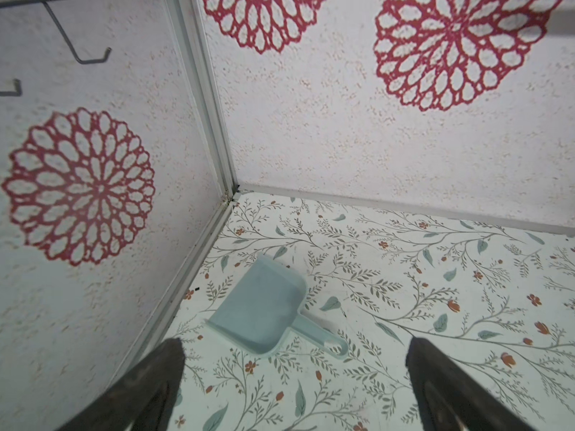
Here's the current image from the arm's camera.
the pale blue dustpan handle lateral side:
right
